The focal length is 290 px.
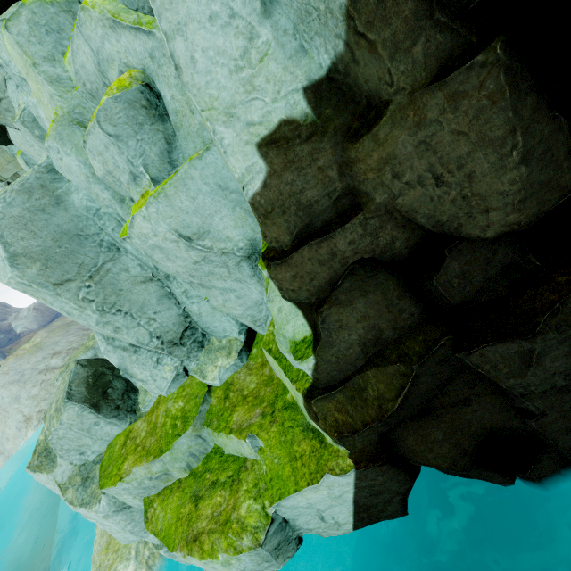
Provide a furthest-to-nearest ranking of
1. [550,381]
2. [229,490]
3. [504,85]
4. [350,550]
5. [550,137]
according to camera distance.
[350,550] → [229,490] → [550,381] → [550,137] → [504,85]

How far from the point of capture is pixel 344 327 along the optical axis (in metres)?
3.43

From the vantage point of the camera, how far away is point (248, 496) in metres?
4.51

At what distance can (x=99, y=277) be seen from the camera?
5559 mm

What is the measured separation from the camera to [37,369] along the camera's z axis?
105ft

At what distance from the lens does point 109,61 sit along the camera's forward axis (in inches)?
156

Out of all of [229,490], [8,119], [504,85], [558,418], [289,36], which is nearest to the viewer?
[504,85]

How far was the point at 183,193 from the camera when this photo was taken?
3.88 metres

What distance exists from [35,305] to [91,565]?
146 feet

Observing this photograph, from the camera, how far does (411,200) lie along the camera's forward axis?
266 centimetres

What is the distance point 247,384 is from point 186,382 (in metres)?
1.68

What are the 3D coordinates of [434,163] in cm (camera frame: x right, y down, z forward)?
(125, -103, 240)

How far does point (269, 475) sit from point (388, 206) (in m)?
4.17

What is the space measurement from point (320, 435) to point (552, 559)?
3.79 meters

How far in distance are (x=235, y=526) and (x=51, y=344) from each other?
42.5 m

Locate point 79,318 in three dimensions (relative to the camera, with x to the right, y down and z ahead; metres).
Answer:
(-3.99, 0.65, 5.54)

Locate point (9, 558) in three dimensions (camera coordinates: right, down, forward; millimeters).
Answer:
(-20341, 20144, 21031)

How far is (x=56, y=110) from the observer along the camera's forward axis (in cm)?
477

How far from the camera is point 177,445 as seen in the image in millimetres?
5742

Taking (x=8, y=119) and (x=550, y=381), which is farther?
(x=8, y=119)

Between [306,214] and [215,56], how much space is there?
1.58 metres

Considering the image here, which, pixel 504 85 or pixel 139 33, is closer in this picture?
pixel 504 85

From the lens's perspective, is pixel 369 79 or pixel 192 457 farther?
pixel 192 457
